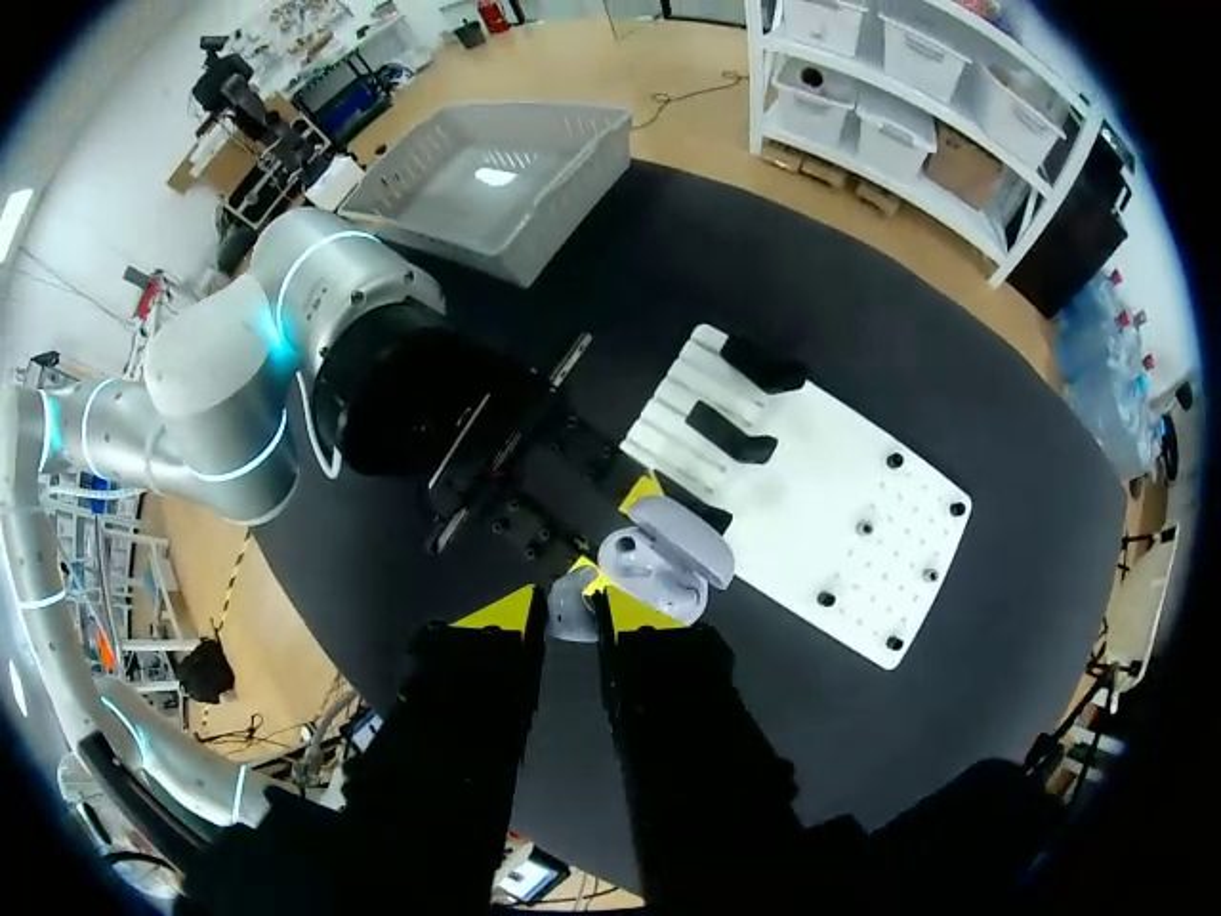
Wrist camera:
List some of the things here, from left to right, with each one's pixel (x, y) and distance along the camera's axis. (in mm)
gray plastic crate: [496, 189], 435 mm
cardboard box: [788, 159], 1157 mm
cardboard box: [815, 168], 1111 mm
white perforated board: [846, 529], 253 mm
cardboard box: [872, 195], 1016 mm

